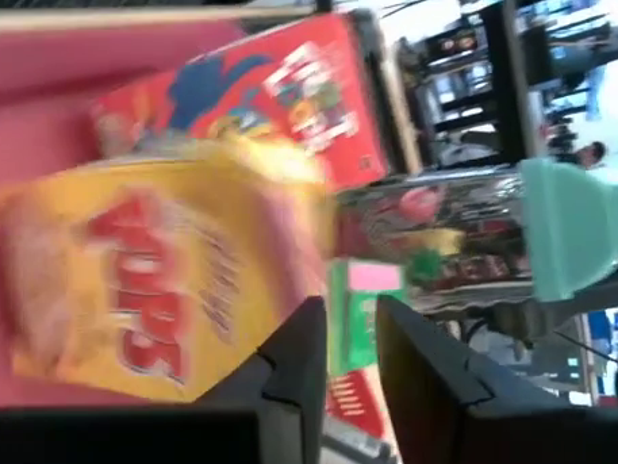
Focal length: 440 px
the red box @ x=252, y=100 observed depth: 19.3 cm
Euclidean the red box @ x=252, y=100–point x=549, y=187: 16.1 cm
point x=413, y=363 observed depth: 7.8 cm
